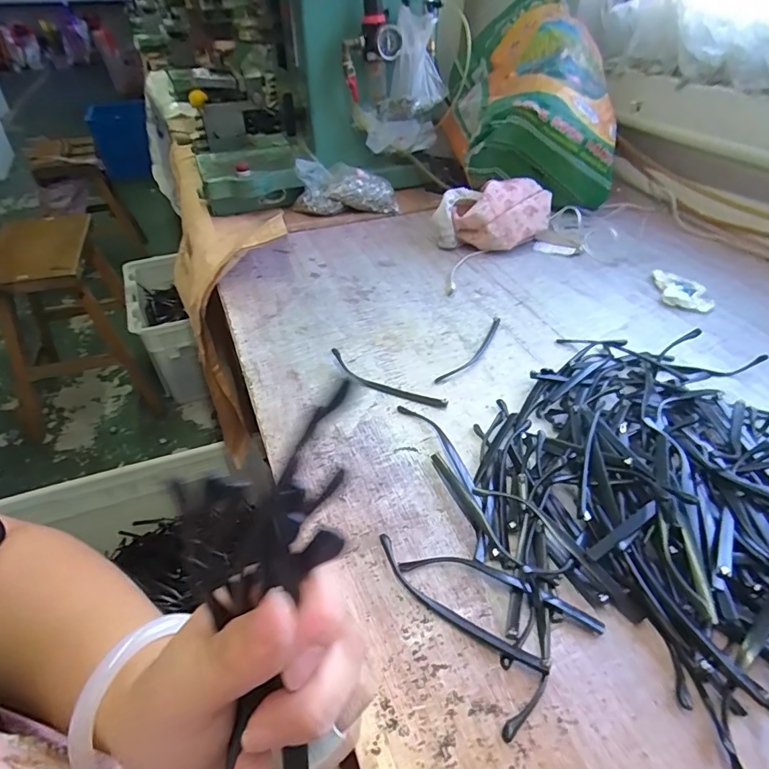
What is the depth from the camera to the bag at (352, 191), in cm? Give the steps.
Edges: (295, 200), (398, 212)
Actual size across the line of sight ≈ 17.5 cm
Size in pixels = √((398 − 295)² + (212 − 200)²) = 104 px
Focal length ≈ 470 px
Distance = focal length × actual size ÷ size in pixels = 470 × 17.5 ÷ 104 = 79.1 cm
